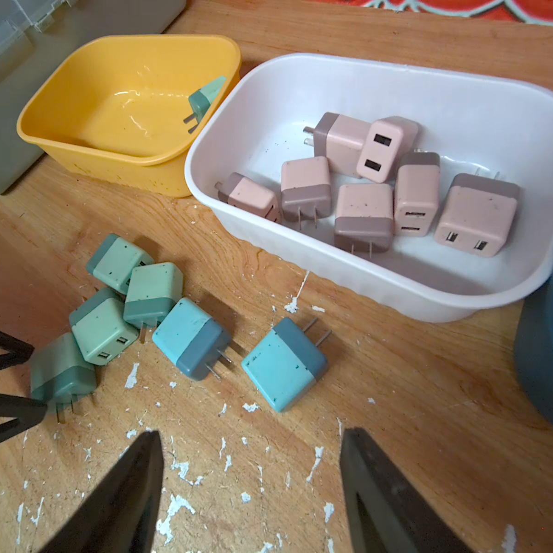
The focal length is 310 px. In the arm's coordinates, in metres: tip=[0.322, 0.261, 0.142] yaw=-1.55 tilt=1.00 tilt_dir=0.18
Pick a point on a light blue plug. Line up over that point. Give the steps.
Light blue plug: at (286, 363)
Spot straight below the gripper: (296, 453)
Error right in the picture: about -0.001 m
Error up in the picture: about 0.048 m
Picture right, in the arm's axes = (cos(yaw), sin(yaw)) = (cos(-1.55), sin(-1.55)) = (0.021, -1.000)
Picture up, in the arm's axes = (-sin(yaw), cos(yaw)) = (1.000, 0.021)
Move = error right * picture right + error up * picture up = -0.001 * (0.021, -1.000) + 0.048 * (1.000, 0.021) = (0.048, 0.002) m
Goal = tip + move = (0.322, 0.261) + (0.048, 0.002) = (0.370, 0.263) m
Length of the move = sqrt(0.048^2 + 0.002^2) = 0.048 m
Lined up before the move (within 0.02 m)? 0.048 >= 0.02, so no
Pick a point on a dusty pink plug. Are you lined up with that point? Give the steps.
Dusty pink plug: at (240, 191)
Spot straight below the gripper: (296, 453)
Error right in the picture: about -0.030 m
Error up in the picture: about 0.174 m
Picture right, in the arm's axes = (cos(yaw), sin(yaw)) = (cos(-1.55), sin(-1.55)) = (0.021, -1.000)
Picture up, in the arm's axes = (-sin(yaw), cos(yaw)) = (1.000, 0.021)
Move = error right * picture right + error up * picture up = -0.030 * (0.021, -1.000) + 0.174 * (1.000, 0.021) = (0.173, 0.034) m
Goal = tip + move = (0.322, 0.261) + (0.173, 0.034) = (0.495, 0.295) m
Length of the move = sqrt(0.173^2 + 0.034^2) = 0.176 m
Lined up (within 0.02 m)? 0.176 >= 0.02, so no
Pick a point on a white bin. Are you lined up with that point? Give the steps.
White bin: at (498, 125)
Spot straight below the gripper: (296, 453)
Error right in the picture: about 0.162 m
Error up in the picture: about 0.195 m
Picture right, in the arm's axes = (cos(yaw), sin(yaw)) = (cos(-1.55), sin(-1.55)) = (0.021, -1.000)
Picture up, in the arm's axes = (-sin(yaw), cos(yaw)) = (1.000, 0.021)
Move = error right * picture right + error up * picture up = 0.162 * (0.021, -1.000) + 0.195 * (1.000, 0.021) = (0.198, -0.158) m
Goal = tip + move = (0.322, 0.261) + (0.198, -0.158) = (0.520, 0.103) m
Length of the move = sqrt(0.198^2 + (-0.158)^2) = 0.253 m
Lined up (within 0.02 m)? 0.253 >= 0.02, so no
